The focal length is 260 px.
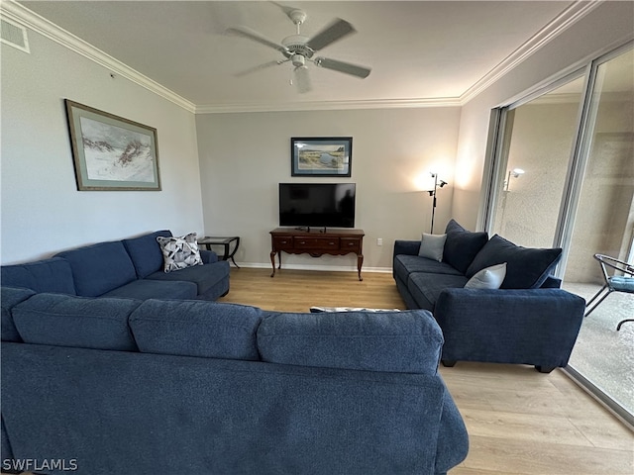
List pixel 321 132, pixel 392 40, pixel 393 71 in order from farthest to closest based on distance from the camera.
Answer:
pixel 321 132 > pixel 393 71 > pixel 392 40

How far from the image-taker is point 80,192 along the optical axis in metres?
2.40

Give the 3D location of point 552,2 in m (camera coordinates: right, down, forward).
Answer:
(1.63, -1.63, 1.77)

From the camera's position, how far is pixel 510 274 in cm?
201

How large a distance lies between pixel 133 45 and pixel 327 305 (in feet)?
10.7

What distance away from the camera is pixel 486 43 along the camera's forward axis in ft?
7.46

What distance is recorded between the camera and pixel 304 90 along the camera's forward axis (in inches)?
107

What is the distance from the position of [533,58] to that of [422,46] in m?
1.01

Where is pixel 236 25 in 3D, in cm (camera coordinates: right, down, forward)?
(-65, -171, 206)

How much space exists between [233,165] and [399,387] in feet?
13.5

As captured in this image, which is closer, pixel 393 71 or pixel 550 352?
pixel 550 352

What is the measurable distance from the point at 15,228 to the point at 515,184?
4.56m

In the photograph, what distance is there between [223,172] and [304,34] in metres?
2.63

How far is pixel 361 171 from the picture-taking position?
159 inches

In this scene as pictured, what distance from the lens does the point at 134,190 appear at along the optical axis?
2.99 metres

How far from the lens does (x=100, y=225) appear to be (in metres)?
2.60

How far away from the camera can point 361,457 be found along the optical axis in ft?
3.09

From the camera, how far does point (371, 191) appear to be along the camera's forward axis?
13.4ft

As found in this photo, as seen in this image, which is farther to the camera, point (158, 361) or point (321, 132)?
point (321, 132)

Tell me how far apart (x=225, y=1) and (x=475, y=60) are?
2386 millimetres

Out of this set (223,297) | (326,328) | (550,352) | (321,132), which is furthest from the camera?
(321,132)

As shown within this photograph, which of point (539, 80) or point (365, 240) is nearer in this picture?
point (539, 80)

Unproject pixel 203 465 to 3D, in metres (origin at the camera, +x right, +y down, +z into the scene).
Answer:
(-0.45, 0.91, 1.02)
